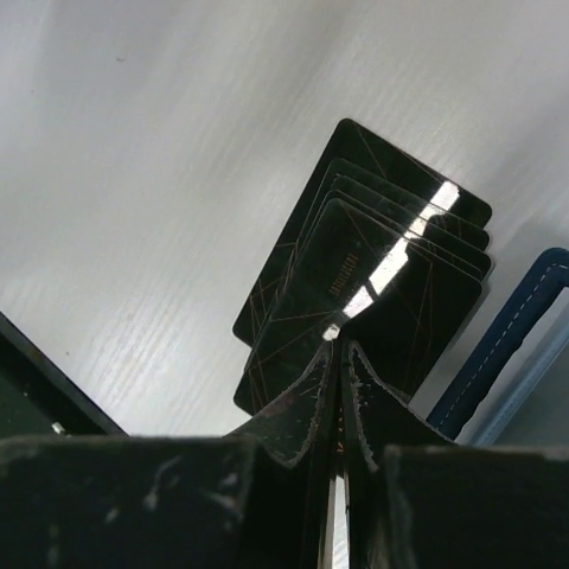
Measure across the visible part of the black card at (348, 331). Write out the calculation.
Physical size ≈ 5.5 cm
Edges: (280, 297), (427, 372)
Apparent size = √((427 − 280)² + (372 − 297)²) = 165 px
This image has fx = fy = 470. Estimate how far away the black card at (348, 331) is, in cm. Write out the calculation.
Depth = focal length × physical size ÷ apparent size = 470 × 5.5 ÷ 165 = 15.7 cm
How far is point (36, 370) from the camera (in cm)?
20.8
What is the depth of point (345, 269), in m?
0.150
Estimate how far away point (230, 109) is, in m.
0.151
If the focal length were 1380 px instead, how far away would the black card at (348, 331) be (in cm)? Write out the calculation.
Depth = focal length × physical size ÷ apparent size = 1380 × 5.5 ÷ 165 = 46.0 cm
